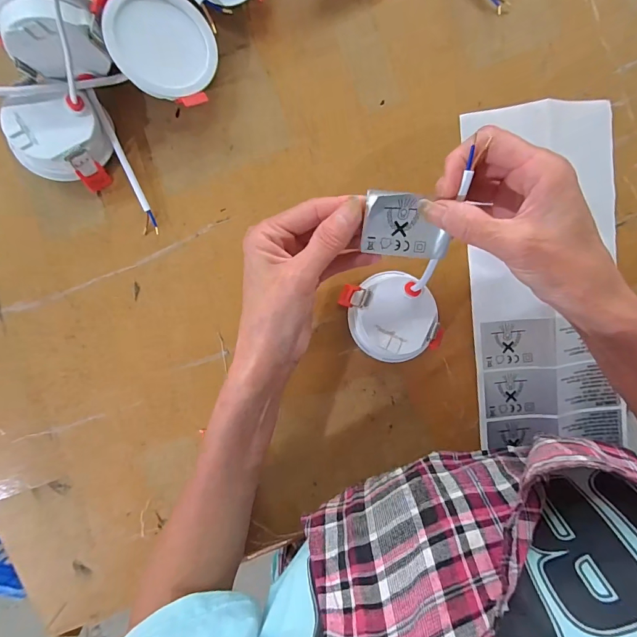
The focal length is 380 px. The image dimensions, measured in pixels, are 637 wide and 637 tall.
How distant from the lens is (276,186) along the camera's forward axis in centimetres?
31.0

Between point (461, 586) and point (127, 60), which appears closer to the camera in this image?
point (461, 586)

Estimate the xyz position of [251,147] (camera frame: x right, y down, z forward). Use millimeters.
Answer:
(-53, -137, 307)

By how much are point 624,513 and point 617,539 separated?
0.54 inches

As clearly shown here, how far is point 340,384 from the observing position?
0.327 metres

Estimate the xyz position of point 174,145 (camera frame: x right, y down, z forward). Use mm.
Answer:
(-115, -140, 311)

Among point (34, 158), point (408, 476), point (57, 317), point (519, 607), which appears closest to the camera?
point (519, 607)

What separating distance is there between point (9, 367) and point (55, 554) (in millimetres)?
169

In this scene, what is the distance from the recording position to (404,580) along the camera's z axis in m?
0.181

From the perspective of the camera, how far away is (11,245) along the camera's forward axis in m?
0.319

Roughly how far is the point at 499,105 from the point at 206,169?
0.241 meters

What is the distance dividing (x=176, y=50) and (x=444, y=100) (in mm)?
205

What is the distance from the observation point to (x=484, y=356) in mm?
318

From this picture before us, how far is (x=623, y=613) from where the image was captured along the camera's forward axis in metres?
0.158

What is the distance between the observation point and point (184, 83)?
0.929 feet

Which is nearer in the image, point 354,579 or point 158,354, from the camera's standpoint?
point 354,579

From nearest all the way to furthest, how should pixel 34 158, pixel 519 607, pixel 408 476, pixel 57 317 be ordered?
pixel 519 607 < pixel 408 476 < pixel 34 158 < pixel 57 317

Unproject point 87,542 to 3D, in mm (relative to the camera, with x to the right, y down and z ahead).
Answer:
(-198, 193, 343)

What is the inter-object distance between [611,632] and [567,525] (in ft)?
0.147

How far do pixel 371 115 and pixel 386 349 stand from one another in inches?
7.42

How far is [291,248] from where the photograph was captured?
0.245 m

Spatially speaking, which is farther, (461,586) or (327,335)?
(327,335)

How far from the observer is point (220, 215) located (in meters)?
0.316
